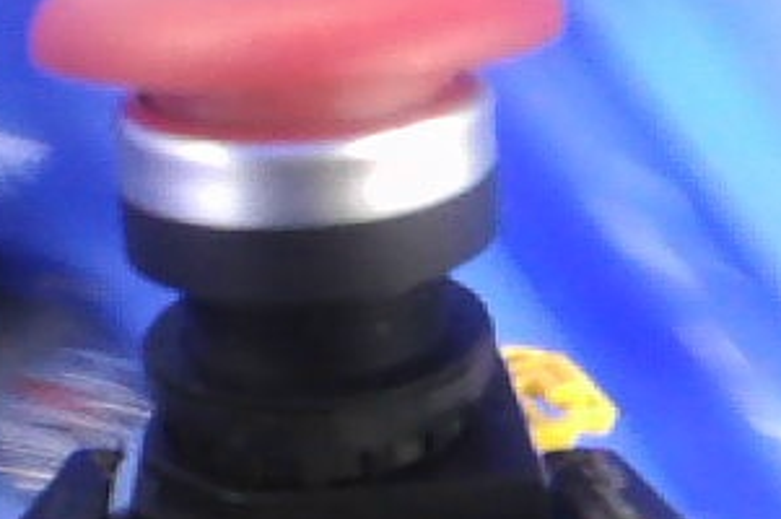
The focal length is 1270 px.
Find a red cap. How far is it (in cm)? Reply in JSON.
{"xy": [310, 32], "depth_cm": 8.5}
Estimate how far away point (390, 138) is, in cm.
8.9
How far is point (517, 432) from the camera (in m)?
0.107
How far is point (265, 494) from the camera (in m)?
0.100
